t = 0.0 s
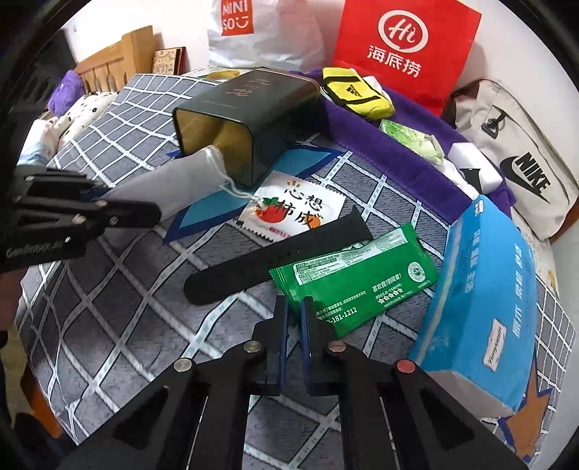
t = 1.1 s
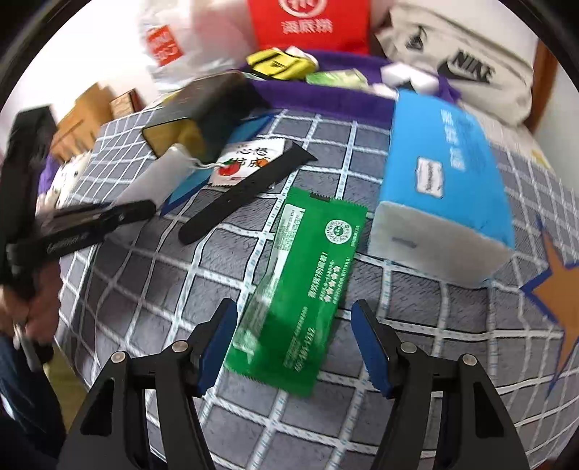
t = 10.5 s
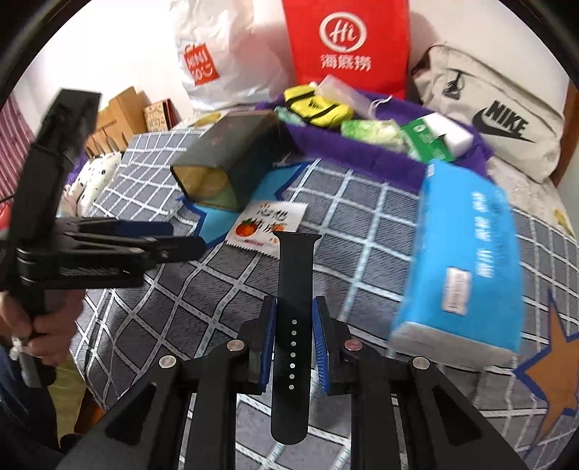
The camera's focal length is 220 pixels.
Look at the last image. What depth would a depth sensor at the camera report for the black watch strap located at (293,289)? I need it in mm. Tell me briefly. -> Estimated at 126 millimetres.
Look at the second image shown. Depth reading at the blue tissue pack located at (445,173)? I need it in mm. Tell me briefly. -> Looks like 96 millimetres.
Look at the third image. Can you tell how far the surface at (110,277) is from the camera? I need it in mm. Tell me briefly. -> Maybe 86 millimetres.
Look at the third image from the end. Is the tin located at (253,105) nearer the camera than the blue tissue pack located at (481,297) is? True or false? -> False
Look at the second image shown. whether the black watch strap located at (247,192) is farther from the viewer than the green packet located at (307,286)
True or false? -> True
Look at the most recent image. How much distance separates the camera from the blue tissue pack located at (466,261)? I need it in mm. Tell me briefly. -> The blue tissue pack located at (466,261) sits about 102 millimetres away.
